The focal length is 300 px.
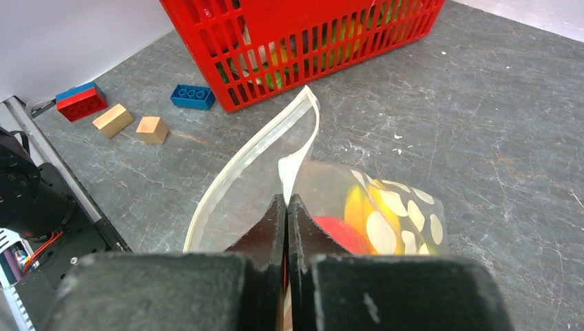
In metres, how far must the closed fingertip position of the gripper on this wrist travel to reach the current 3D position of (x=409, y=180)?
0.278

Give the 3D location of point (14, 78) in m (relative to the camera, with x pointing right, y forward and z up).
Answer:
(-0.499, 0.535, 0.158)

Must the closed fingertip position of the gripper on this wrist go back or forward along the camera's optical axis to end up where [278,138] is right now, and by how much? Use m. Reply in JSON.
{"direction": "forward", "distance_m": 0.072}

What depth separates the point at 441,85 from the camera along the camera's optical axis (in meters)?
0.461

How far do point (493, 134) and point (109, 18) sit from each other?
706mm

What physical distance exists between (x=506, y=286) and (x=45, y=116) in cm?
71.3

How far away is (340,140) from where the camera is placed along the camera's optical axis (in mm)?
424

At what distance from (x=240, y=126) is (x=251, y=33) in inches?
5.65

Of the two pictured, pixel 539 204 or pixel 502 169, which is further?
pixel 502 169

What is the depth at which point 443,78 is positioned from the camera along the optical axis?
1.537ft

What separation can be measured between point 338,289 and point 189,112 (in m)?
0.492

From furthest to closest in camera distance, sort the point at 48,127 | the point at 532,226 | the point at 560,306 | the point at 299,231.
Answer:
the point at 48,127, the point at 532,226, the point at 560,306, the point at 299,231

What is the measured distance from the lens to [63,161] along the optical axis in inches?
17.96

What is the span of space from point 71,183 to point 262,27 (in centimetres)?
34.8

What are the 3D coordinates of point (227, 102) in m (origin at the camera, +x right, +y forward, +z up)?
(-0.092, 0.436, 0.094)

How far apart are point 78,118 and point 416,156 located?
53.9 centimetres

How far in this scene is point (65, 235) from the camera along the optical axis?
14.73 inches

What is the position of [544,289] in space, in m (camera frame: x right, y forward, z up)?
(0.260, 0.303, -0.126)

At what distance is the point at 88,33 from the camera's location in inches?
22.53

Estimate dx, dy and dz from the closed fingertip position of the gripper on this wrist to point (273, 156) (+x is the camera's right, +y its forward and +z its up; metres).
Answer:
(-0.012, 0.079, 0.024)

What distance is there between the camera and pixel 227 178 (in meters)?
0.221

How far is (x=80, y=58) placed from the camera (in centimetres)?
58.5

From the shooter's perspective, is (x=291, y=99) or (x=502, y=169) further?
(x=291, y=99)

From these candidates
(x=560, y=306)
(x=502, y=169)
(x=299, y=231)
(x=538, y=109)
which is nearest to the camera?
(x=299, y=231)

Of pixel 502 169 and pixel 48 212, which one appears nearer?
pixel 48 212

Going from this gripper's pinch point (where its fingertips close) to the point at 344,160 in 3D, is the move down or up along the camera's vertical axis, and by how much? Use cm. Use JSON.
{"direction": "up", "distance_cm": 2.5}

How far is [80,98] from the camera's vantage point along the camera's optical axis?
1.572 ft
